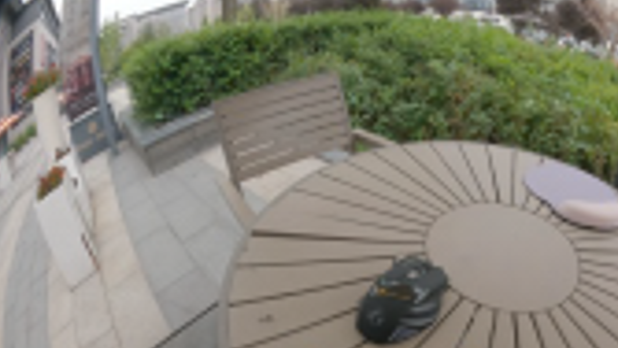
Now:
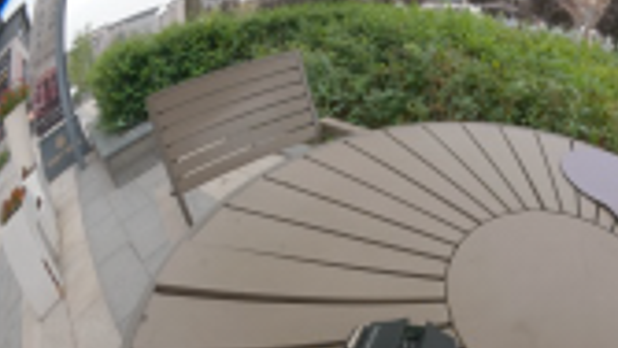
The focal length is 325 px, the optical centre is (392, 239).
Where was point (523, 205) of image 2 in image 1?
[485, 199]
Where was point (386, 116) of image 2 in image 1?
[411, 126]
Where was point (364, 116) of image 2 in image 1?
[390, 125]
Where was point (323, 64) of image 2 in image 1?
[355, 75]
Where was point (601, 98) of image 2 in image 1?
[601, 118]
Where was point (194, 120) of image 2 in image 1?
[251, 124]
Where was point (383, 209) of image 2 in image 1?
[394, 197]
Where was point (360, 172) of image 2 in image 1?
[383, 174]
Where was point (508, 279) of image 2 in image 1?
[462, 237]
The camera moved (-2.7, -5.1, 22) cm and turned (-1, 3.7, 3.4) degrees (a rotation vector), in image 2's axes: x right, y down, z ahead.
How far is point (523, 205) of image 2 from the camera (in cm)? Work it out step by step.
Match in image 1: (485, 199)
Lens distortion: too large to triangulate
Estimated depth ~ 35.6 cm
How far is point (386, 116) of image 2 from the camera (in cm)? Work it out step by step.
Match in image 1: (411, 126)
Lens distortion: too large to triangulate
Estimated depth ~ 205.7 cm
